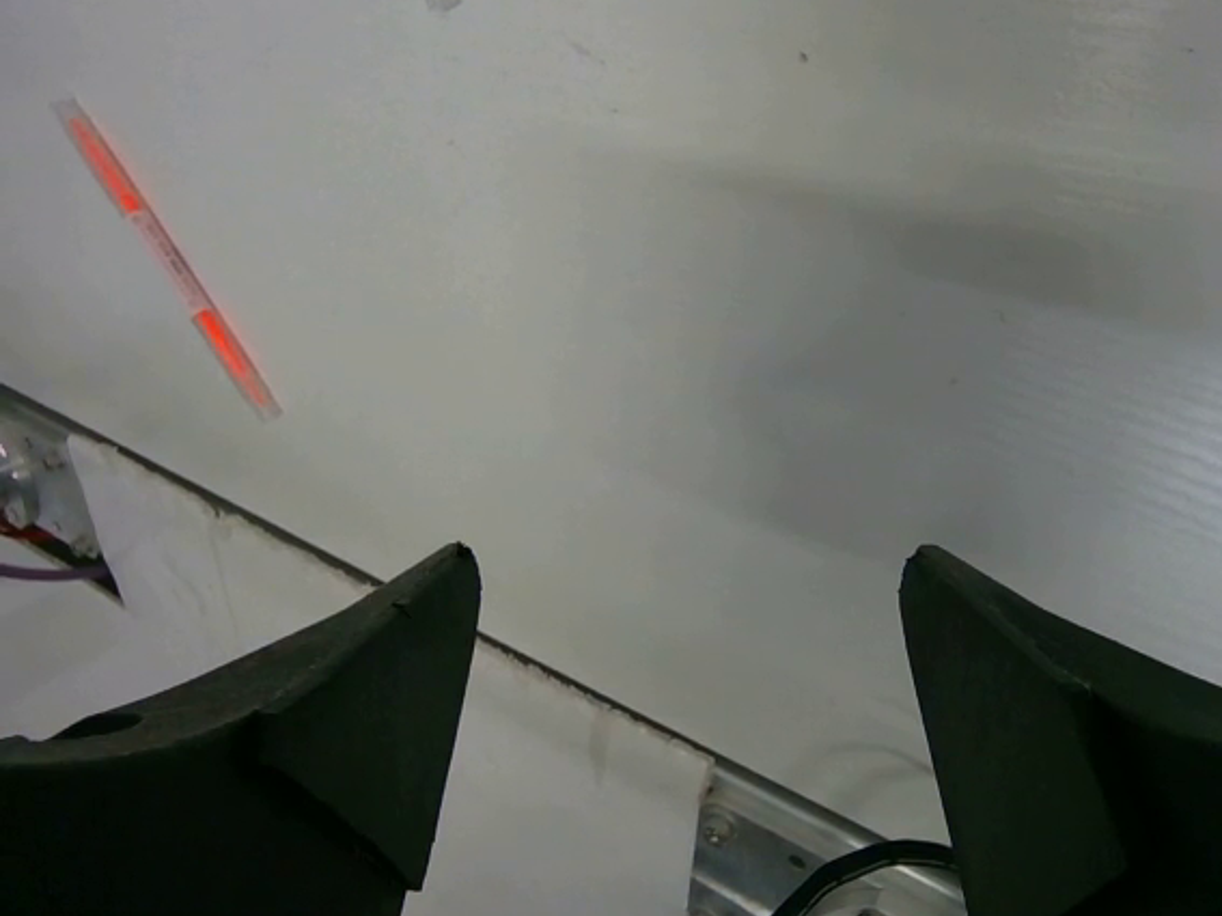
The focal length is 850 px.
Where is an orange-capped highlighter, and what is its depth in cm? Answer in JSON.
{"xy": [121, 190], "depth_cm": 35.4}
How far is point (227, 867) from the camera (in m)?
0.069
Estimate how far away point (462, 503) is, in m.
0.327
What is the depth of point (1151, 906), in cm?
6.9
